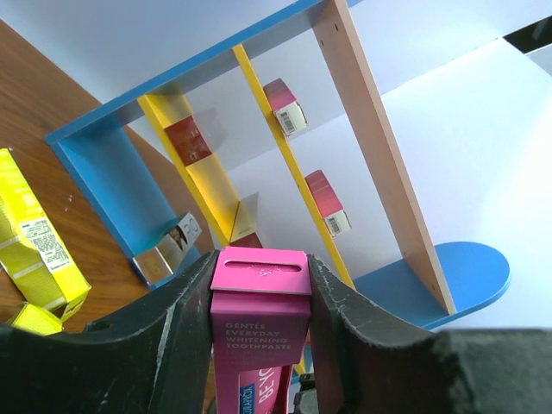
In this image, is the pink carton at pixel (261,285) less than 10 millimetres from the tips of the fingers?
nope
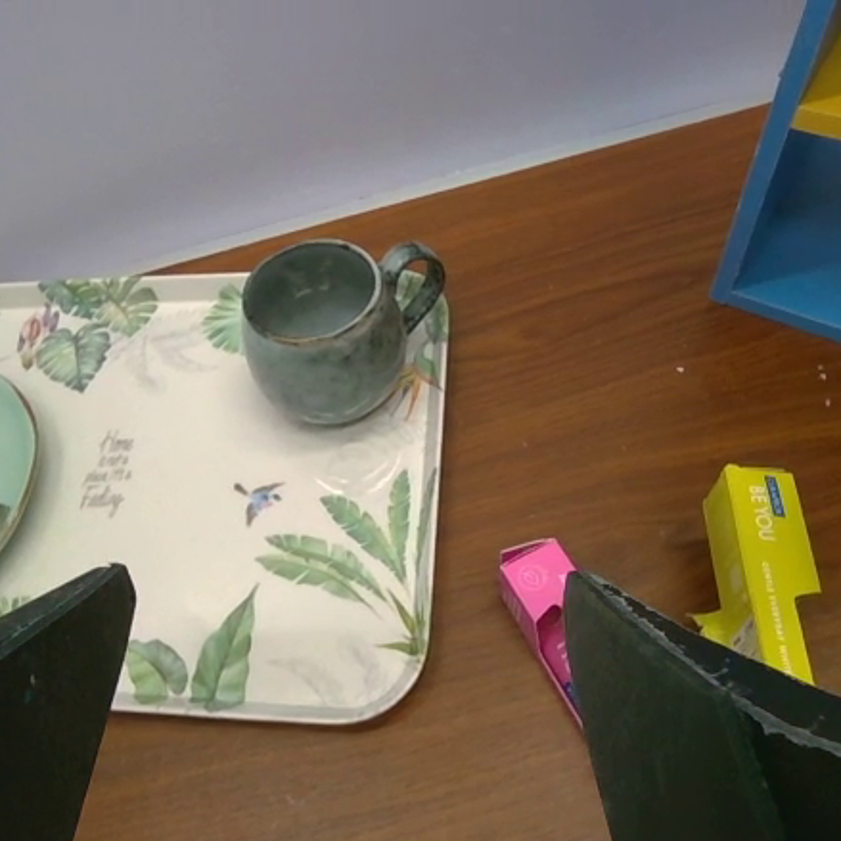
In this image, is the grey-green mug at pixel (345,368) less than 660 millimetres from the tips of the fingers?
yep
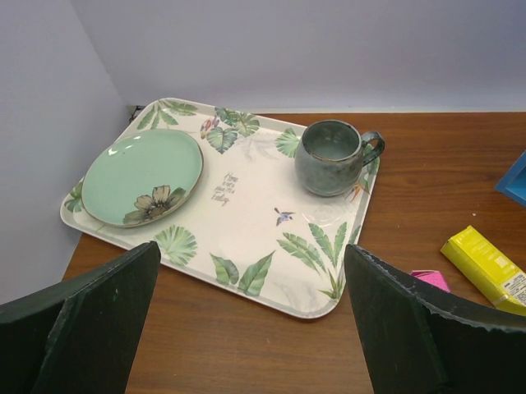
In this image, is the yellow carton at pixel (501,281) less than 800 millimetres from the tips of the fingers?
yep
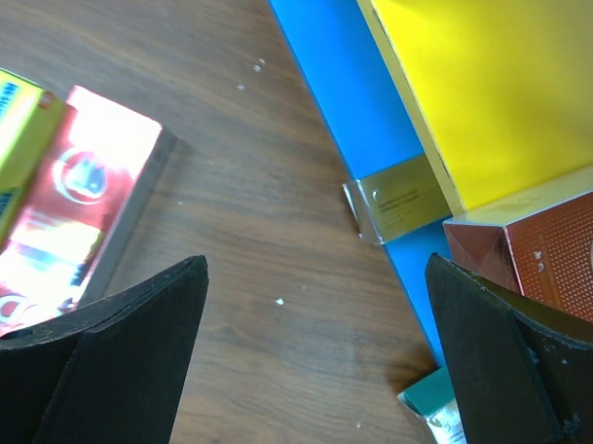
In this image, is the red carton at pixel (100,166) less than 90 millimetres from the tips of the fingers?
nope
